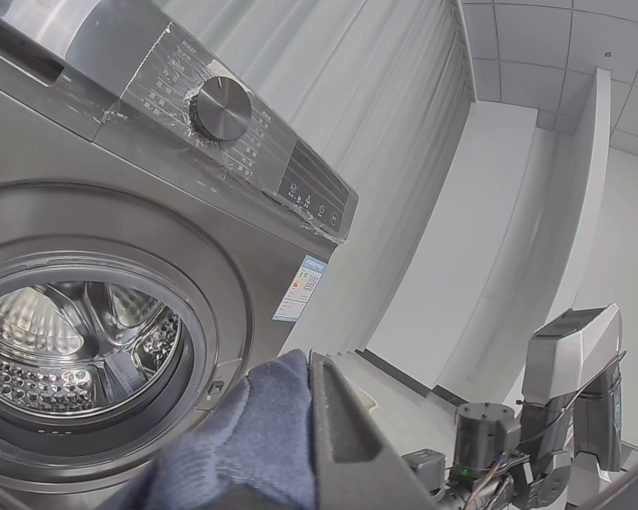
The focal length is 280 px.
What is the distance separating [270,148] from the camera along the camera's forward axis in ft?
0.967

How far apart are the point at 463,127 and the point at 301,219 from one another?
302.1 centimetres

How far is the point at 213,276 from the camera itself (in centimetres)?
32.3

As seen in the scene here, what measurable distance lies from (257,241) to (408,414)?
200.1 centimetres

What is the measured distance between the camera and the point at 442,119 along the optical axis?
6.837ft

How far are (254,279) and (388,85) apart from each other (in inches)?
56.89

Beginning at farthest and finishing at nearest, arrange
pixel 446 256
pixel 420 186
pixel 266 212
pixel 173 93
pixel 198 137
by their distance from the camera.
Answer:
pixel 446 256 → pixel 420 186 → pixel 266 212 → pixel 198 137 → pixel 173 93

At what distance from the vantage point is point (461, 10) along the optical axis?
1602mm

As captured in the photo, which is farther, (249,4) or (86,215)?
(249,4)

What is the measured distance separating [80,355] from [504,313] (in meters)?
2.786

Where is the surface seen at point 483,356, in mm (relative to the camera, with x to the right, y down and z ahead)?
(1430, 920, 2233)

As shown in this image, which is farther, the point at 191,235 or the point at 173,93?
the point at 191,235

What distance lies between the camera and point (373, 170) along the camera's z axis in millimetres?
1514

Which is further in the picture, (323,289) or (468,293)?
(468,293)

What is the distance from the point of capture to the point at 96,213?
19.8 cm

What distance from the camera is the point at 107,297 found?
1.637ft

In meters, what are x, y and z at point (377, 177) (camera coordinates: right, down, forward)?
(0.348, -0.446, 1.578)

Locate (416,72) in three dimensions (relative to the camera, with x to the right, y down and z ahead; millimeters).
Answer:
(652, -1151, 1513)

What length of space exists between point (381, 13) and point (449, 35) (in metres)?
1.119

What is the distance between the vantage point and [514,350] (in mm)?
2126

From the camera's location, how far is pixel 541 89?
1968 mm

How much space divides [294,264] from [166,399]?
0.952ft

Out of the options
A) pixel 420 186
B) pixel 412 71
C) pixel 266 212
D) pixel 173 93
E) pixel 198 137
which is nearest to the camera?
pixel 173 93
